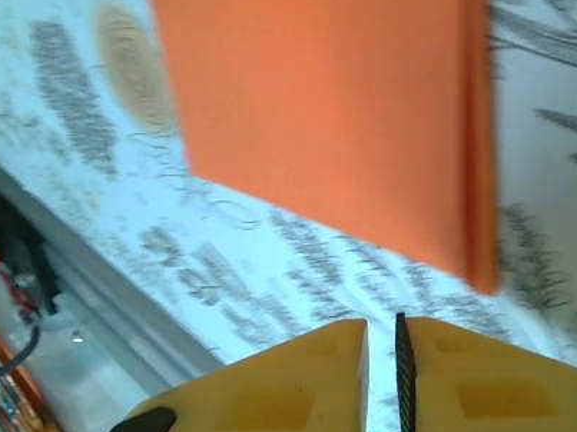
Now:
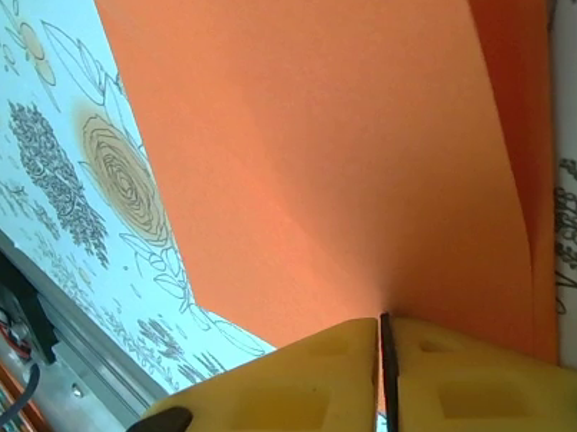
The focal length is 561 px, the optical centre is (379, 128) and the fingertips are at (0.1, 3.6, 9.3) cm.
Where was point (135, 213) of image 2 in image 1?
[144, 106]
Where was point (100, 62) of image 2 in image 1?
out of view
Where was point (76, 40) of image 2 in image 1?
out of view
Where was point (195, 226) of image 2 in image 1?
[196, 94]
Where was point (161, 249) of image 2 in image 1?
[167, 139]
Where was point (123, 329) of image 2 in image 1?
[127, 250]
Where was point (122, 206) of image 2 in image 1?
[132, 103]
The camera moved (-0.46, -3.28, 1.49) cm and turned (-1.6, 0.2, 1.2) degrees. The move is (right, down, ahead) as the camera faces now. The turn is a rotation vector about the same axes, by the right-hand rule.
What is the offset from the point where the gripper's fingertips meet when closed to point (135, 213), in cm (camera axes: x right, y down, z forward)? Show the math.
In image 1: (144, 106)
Lens distortion: small
Corrected for the turn = (144, 106) rotated by (1.6, -0.2, -1.2) degrees = (141, 95)
Shift in y = 95 − 213 = -118 px
Pixels from centre = 95 − 128 = -33 px
Depth = (focal length × move down − pixels from centre × move ahead) ÷ shift = (561 × (-3.28) − (-33) × 1.49) ÷ (-118) = (-1840.08 − (-49.17)) ÷ (-118) = -1790.91 ÷ (-118) = 15.2 cm
Right of the camera = (x − centre x) × depth ÷ focal length = (135 − 379) × 15.2 ÷ 561 = -6.6 cm
Down from the camera = (y − centre y) × depth ÷ focal length = (213 − 128) × 15.2 ÷ 561 = 2.3 cm
Offset = (right, down, depth) − fingertips = (-6.6, 2.3, 15.2) − (0.1, 3.6, 9.3) = (-6.7, -1.3, 5.9) cm
Would the fingertips close on that exact spot? no
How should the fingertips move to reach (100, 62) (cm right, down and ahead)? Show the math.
In image 1: out of view, so can't triangulate
Depth by eye ≈ 12.3 cm
Right of the camera = (x − centre x) × depth ÷ focal length = (100 − 379) × 12.3 ÷ 561 = -6.1 cm
Down from the camera = (y − centre y) × depth ÷ focal length = (62 − 128) × 12.3 ÷ 561 = -1.4 cm
Offset = (right, down, depth) − fingertips = (-6.1, -1.4, 12.3) − (0.1, 3.6, 9.3) = (-6.2, -5.0, 3.0) cm
Would the fingertips close on that exact spot? no
